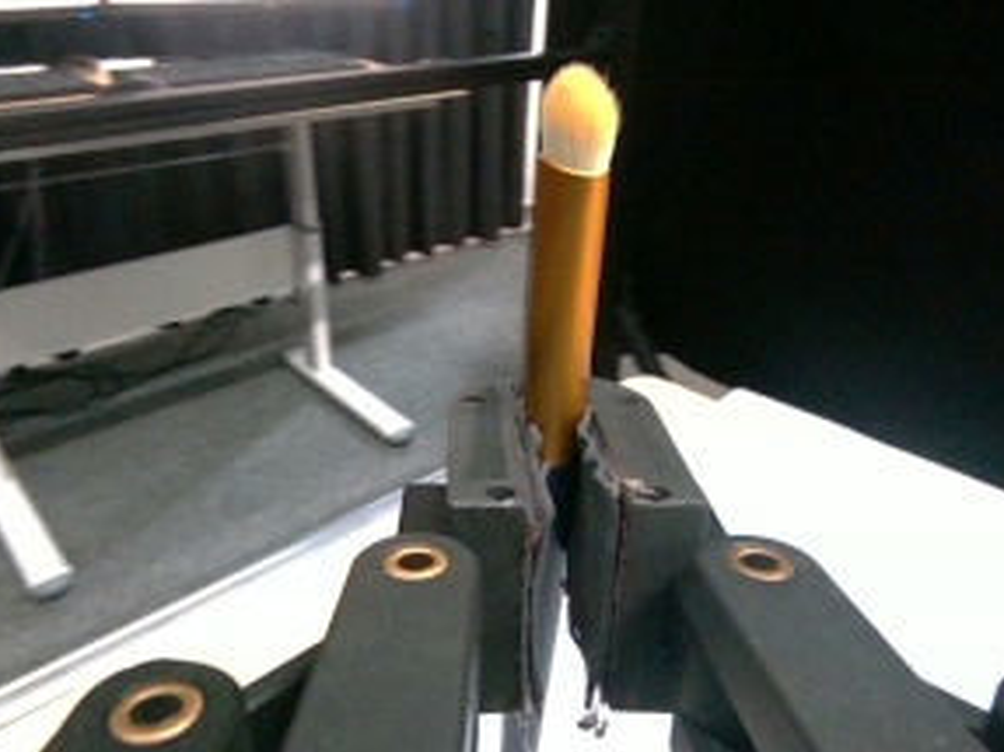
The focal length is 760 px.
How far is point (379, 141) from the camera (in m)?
2.314
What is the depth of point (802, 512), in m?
0.523
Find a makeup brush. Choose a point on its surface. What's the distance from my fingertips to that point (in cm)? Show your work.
Where the fingertips would meet: at (537, 471), depth ≈ 11.4 cm
Makeup brush: at (578, 113), depth ≈ 7.6 cm
Forward = object depth - fingertip depth = 7.6 - 11.4 = -3.8 cm
Right of the fingertips ≈ 0.1 cm
Down from the fingertips ≈ -3.8 cm
Distance = √(forward² + right² + down²) = √((-3.8)² + 0.1² + (-3.8)²) = 5.4 cm
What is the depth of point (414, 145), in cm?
242.5
